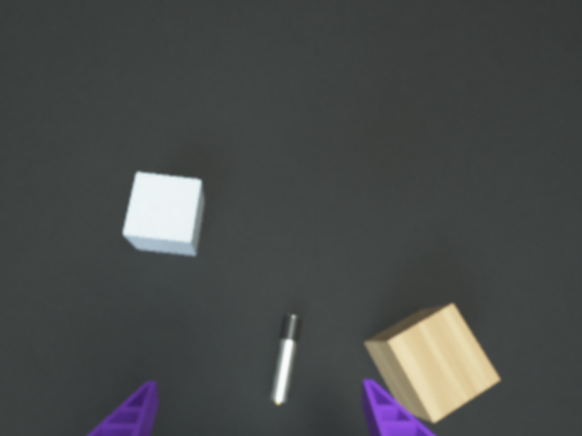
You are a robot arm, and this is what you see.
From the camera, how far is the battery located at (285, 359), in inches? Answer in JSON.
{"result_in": 9.1}

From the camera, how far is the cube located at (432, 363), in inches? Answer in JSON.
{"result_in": 8.4}

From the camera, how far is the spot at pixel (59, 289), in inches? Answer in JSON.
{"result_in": 9.3}

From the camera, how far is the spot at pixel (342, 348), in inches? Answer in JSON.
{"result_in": 9.8}

